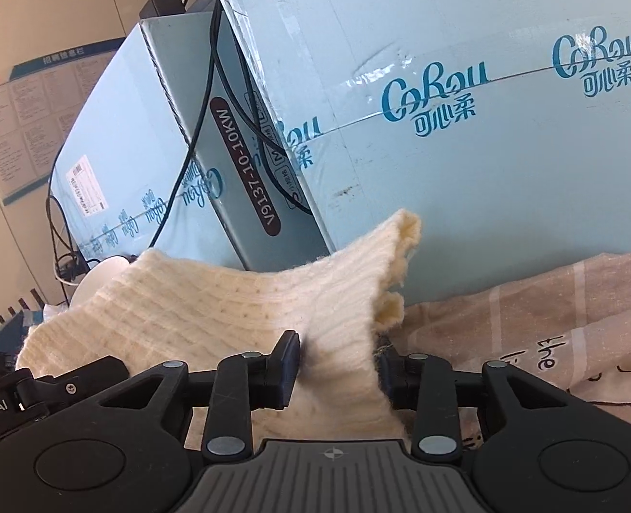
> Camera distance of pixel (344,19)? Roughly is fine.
about 14 centimeters
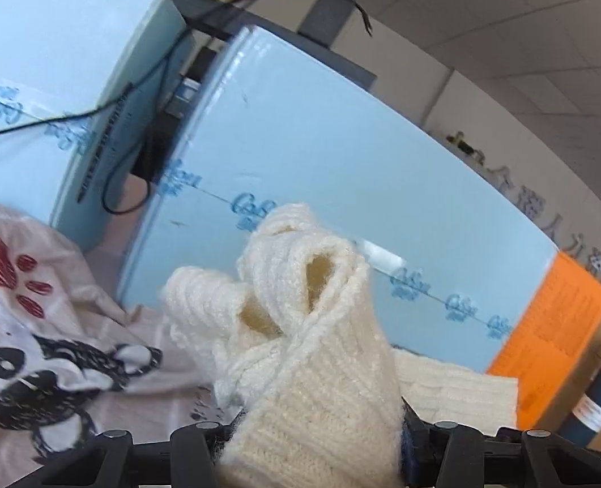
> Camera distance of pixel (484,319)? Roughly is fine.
about 47 centimeters
